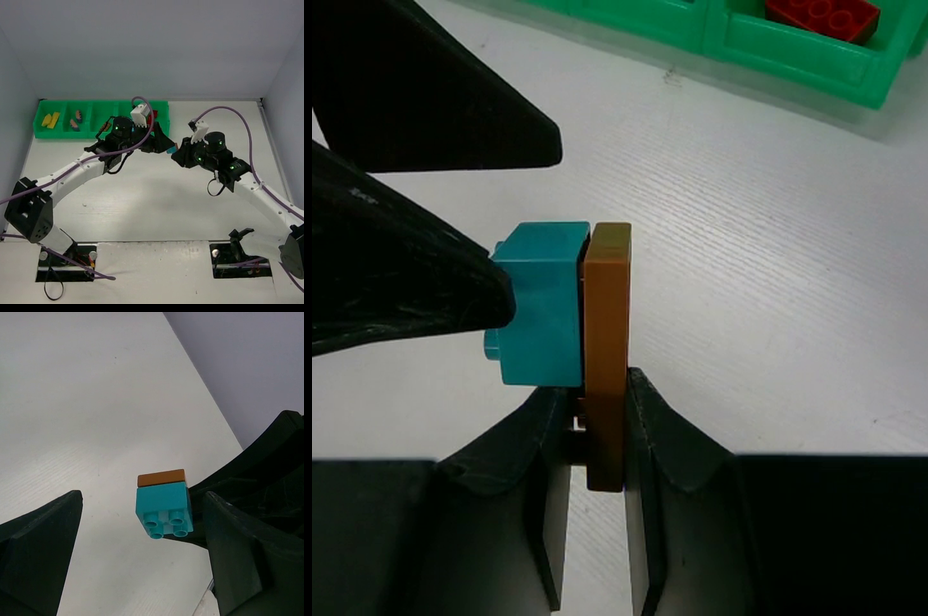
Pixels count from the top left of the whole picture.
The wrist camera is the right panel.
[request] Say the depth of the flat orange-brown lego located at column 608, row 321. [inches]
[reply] 4.4
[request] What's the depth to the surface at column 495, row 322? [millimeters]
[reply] 97
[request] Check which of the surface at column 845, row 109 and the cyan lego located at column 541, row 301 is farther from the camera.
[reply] surface at column 845, row 109
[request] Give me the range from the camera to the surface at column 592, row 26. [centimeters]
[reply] 41.1
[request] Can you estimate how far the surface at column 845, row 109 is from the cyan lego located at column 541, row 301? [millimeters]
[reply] 296
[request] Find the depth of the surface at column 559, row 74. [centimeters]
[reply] 41.2
